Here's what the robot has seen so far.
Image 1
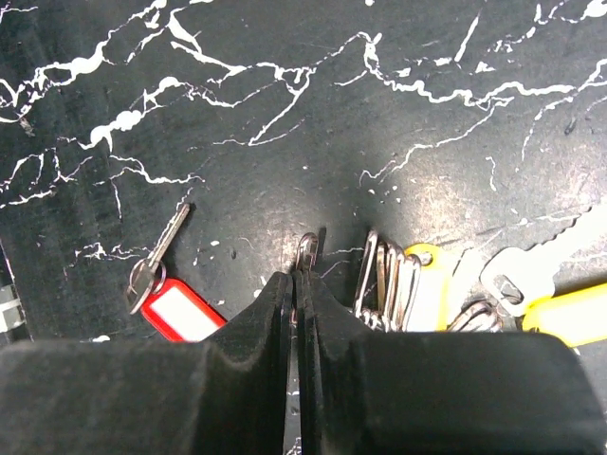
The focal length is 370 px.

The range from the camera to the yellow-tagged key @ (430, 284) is 15.0 centimeters.
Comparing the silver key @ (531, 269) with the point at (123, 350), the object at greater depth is the silver key @ (531, 269).
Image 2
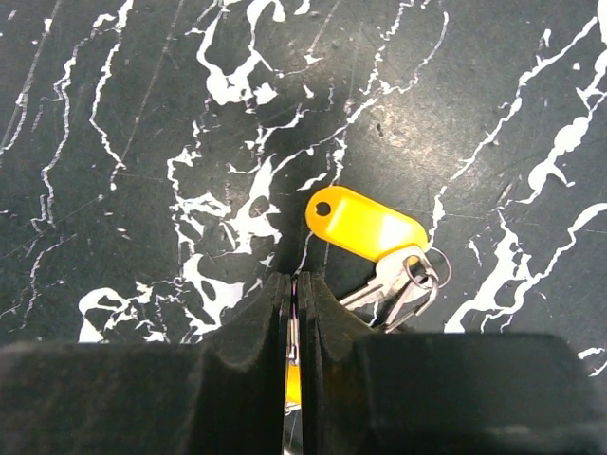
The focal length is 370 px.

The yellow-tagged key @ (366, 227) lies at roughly 14.2 centimeters from the camera.
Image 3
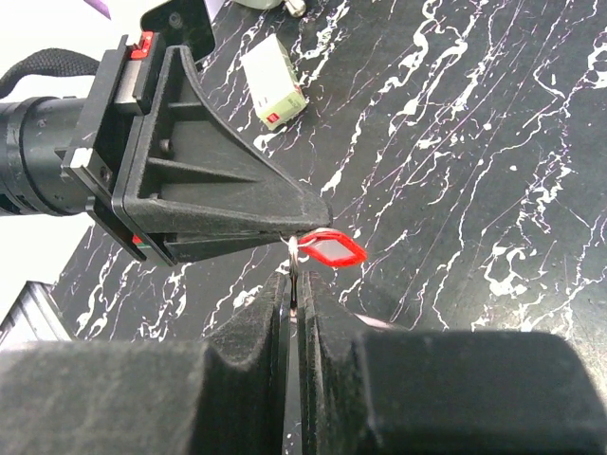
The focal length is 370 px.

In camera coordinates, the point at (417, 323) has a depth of 31.0 centimeters.
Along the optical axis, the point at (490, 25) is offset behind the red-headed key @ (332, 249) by 19.8 centimeters.
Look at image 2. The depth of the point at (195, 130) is 13.8 centimeters.
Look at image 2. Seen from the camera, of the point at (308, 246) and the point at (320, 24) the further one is the point at (308, 246).
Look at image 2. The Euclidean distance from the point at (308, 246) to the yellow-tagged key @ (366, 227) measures 2.4 centimeters.
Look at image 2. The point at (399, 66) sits 12.8 centimeters from the camera.
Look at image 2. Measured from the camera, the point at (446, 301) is 15.3 centimeters away.
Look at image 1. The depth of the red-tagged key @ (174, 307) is 16.2 centimeters.
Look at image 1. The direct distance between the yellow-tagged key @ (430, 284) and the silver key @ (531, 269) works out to 3.9 centimeters.
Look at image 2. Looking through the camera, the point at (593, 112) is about 12.9 centimeters away.
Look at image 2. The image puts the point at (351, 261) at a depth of 15.0 centimeters.
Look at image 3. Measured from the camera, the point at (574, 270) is 26.9 centimeters away.
